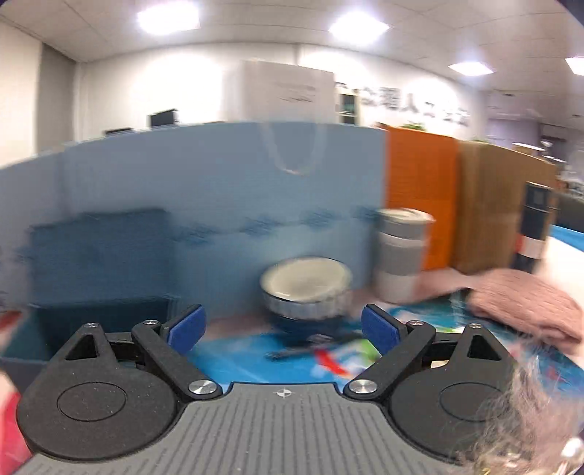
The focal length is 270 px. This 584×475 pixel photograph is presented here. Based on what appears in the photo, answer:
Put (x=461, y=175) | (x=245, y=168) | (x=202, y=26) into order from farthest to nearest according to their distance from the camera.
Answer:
1. (x=202, y=26)
2. (x=461, y=175)
3. (x=245, y=168)

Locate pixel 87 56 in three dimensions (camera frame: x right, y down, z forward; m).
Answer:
(-2.740, -2.613, 2.405)

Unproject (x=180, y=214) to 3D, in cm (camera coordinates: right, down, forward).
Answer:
(-12.2, -3.3, 31.2)

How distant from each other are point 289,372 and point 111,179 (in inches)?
11.98

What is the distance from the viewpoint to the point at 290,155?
0.338 m

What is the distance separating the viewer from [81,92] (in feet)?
8.926

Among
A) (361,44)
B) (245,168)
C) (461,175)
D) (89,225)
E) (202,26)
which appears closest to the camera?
(89,225)

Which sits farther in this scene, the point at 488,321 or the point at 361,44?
the point at 361,44

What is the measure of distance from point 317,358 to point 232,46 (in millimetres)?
4154

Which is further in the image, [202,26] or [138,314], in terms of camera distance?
[202,26]

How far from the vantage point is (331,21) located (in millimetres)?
2524

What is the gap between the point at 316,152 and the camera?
349 millimetres

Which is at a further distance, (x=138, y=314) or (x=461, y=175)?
(x=461, y=175)

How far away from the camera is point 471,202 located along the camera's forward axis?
17.46 inches

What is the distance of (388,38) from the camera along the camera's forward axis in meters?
2.807

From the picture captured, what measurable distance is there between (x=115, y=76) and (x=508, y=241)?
14.548ft

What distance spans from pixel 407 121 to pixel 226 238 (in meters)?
4.846

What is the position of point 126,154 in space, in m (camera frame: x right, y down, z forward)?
(-0.180, -0.102, 0.267)

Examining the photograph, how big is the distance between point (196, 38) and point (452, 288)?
403.1cm

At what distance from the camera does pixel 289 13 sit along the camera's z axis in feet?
7.689

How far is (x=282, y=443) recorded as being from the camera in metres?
0.040

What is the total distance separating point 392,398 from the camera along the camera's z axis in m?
0.050

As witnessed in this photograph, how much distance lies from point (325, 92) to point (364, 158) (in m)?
0.115
